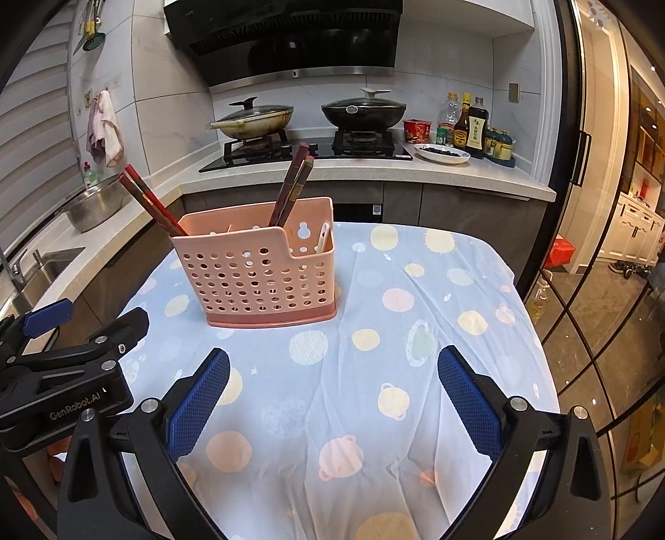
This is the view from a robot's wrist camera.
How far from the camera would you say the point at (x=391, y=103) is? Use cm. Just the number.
74.5

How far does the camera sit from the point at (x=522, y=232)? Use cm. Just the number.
75.3

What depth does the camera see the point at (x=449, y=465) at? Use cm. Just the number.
18.2

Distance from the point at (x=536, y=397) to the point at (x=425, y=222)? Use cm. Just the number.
65.2

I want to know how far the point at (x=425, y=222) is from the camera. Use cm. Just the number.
78.0

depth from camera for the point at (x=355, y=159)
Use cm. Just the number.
74.5

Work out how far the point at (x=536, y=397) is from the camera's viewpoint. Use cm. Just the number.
21.7

